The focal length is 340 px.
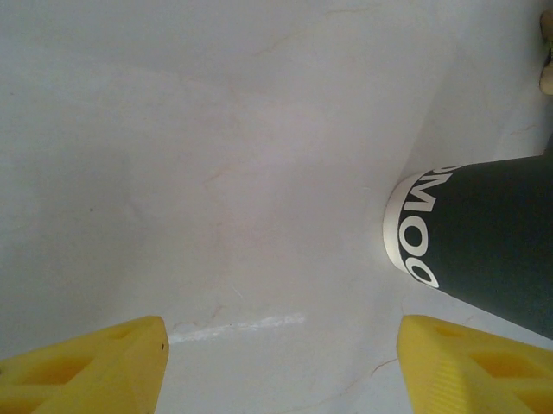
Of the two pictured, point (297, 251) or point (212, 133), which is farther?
point (297, 251)

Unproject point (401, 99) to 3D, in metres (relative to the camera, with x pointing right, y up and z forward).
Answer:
(0.068, 0.058, 0.185)

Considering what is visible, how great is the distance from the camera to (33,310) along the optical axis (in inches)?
4.36

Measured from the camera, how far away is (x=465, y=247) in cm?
13.6

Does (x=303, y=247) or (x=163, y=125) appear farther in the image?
(x=303, y=247)

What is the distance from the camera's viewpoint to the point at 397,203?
176 mm

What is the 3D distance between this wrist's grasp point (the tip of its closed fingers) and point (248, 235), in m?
0.059

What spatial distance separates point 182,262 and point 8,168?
0.212 ft

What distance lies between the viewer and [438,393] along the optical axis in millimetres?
72

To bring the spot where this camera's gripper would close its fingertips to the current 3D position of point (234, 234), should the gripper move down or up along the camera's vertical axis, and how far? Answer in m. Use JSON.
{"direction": "up", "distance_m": 0.023}

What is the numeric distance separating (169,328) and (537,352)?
0.116m

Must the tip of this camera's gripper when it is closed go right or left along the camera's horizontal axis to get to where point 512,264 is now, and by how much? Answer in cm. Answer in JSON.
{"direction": "right", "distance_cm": 8.1}

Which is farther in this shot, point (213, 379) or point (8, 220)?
point (213, 379)

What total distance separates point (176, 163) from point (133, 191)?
0.062 feet

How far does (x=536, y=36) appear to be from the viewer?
246mm

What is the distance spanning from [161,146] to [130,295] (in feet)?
0.185

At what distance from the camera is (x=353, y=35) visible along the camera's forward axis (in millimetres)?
166

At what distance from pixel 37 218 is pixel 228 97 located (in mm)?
81

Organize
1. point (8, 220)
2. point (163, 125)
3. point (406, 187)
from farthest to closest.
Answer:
point (406, 187) > point (163, 125) > point (8, 220)

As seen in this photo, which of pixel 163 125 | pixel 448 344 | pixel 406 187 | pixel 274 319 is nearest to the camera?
pixel 448 344

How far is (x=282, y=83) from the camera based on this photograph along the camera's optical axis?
0.149m

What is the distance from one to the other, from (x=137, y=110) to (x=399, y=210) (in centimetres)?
13.0

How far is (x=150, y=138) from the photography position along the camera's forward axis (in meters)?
0.124

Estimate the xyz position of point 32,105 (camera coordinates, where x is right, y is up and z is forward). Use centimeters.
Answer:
(-7.8, 3.2, 10.6)

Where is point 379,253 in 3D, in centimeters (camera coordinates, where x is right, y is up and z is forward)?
(5.6, -2.5, 18.5)

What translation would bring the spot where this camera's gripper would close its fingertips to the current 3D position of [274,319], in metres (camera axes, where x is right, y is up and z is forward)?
(-0.003, -0.017, 0.062)

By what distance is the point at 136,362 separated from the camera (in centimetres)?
7.7
